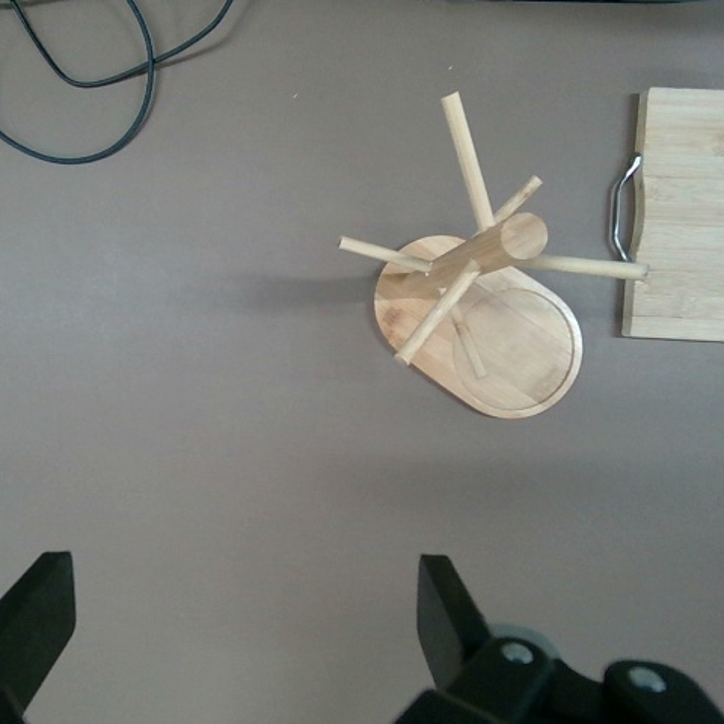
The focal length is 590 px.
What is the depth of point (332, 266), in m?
0.59
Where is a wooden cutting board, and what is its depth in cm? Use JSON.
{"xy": [697, 184], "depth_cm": 56.0}
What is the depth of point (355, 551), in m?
0.60
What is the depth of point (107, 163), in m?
0.59
